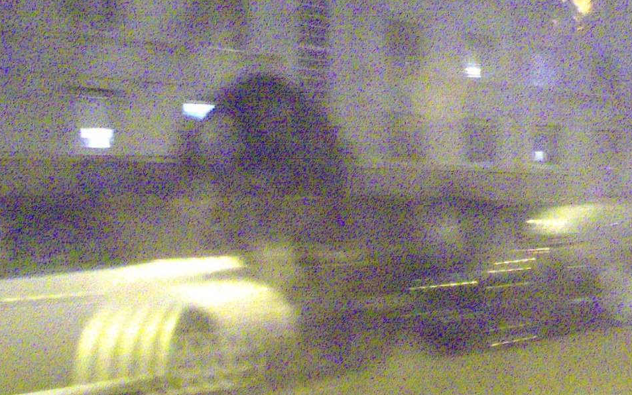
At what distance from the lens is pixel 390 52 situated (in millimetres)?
22072

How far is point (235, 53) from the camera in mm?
18974

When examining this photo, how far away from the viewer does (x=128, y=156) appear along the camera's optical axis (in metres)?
17.4

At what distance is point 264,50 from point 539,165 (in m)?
12.5

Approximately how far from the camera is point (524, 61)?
2530 cm

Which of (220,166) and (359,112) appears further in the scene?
(359,112)

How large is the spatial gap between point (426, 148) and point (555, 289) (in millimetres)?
16385

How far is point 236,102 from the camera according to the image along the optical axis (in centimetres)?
1333

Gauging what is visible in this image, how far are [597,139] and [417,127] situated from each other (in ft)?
32.1

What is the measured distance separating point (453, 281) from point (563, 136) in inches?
871

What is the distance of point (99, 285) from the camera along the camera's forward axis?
4.30 m

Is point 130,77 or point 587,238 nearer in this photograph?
point 587,238

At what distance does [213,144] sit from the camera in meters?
13.0

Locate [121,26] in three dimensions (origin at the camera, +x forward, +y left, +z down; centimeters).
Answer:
(1740, 521, -442)

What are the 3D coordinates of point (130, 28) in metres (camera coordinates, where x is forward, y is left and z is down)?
(17.52, 4.99, -4.37)

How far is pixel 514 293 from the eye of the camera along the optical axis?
6393mm

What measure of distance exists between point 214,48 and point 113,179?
469cm

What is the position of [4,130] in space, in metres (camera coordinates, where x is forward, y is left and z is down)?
(15.96, 7.61, -1.59)

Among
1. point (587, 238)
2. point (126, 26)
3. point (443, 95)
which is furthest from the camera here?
point (443, 95)

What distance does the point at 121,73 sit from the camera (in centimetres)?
1737

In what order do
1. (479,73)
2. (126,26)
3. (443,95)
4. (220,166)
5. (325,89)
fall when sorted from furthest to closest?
1. (479,73)
2. (443,95)
3. (325,89)
4. (126,26)
5. (220,166)

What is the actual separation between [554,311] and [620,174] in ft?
79.6

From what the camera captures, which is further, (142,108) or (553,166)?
(553,166)
